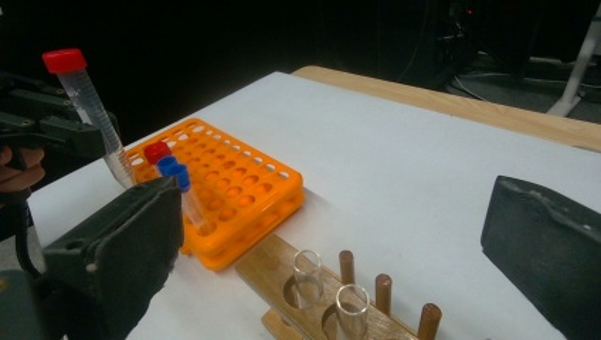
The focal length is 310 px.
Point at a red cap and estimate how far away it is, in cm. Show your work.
Pixel: (63, 60)
Edge pixels: (62, 49), (66, 71)
Span in the image = √((66 − 62)² + (71 − 49)²) = 22 px
True span ≈ 1.4 cm
Depth = focal length × true span ÷ span in the image = 310 × 1.4 ÷ 22 = 19.7 cm
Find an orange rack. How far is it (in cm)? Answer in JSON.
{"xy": [247, 187], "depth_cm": 31.3}
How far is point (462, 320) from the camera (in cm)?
22.5
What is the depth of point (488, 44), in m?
1.804
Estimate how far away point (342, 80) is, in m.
0.631
